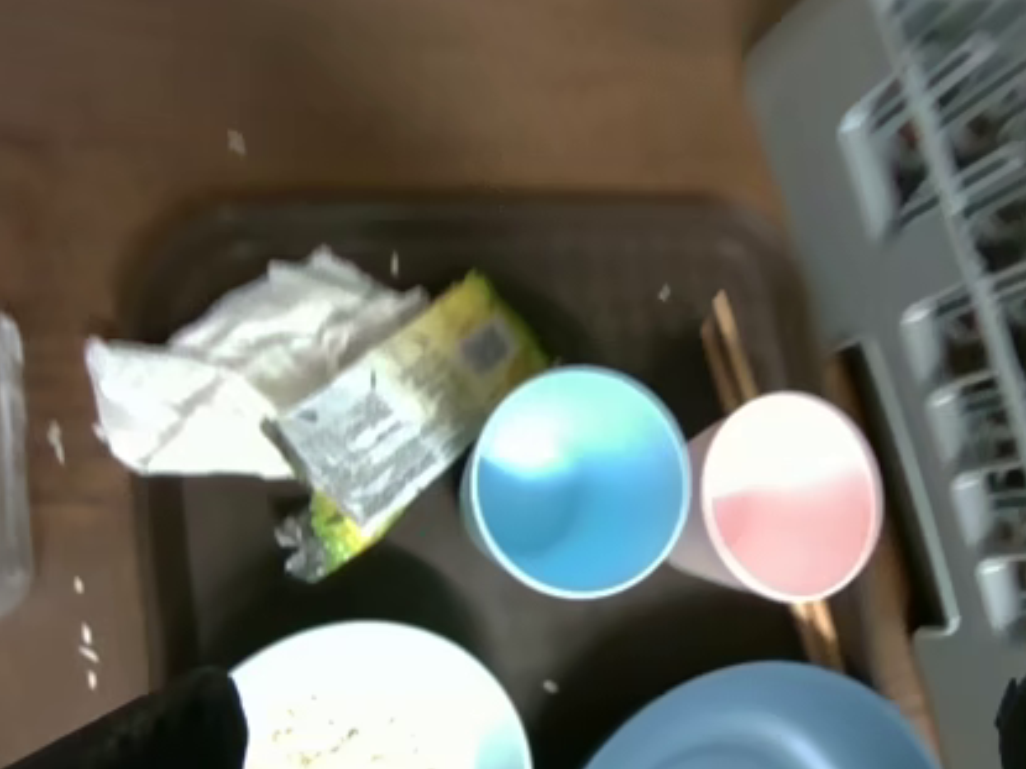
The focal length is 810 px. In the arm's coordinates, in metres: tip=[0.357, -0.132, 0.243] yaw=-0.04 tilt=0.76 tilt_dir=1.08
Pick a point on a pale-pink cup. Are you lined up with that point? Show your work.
Pale-pink cup: pixel (780, 537)
Where the gripper would land if it went straight down: (403, 639)
Error right in the image ≈ 0.147 m
Error up in the image ≈ 0.040 m
Image right, in the arm's axes = (cos(yaw), sin(yaw)) = (cos(-0.04), sin(-0.04)) = (0.999, -0.040)
Image up, in the arm's axes = (-sin(yaw), cos(yaw)) = (0.040, 0.999)
Move = error right × image right + error up × image up = 0.147 × (0.999, -0.040) + 0.040 × (0.040, 0.999) = (0.148, 0.034) m
New position = tip + move = (0.357, -0.132) + (0.148, 0.034) = (0.505, -0.098) m
Length of the move = √(0.148² + 0.034²) = 0.152 m
Lined up (within 0.02 m)? 0.152 ≥ 0.02, so no
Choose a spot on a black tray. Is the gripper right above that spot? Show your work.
Black tray: pixel (582, 258)
Where the gripper would land if it went straight down: (403, 639)
Error right in the image ≈ 0.074 m
Error up in the image ≈ 0.170 m
Image right, in the arm's axes = (cos(yaw), sin(yaw)) = (cos(-0.04), sin(-0.04)) = (0.999, -0.040)
Image up, in the arm's axes = (-sin(yaw), cos(yaw)) = (0.040, 0.999)
Move = error right × image right + error up × image up = 0.074 × (0.999, -0.040) + 0.170 × (0.040, 0.999) = (0.081, 0.167) m
New position = tip + move = (0.357, -0.132) + (0.081, 0.167) = (0.438, 0.035) m
Length of the move = √(0.081² + 0.167²) = 0.186 m
Lined up (within 0.02 m)? 0.186 ≥ 0.02, so no
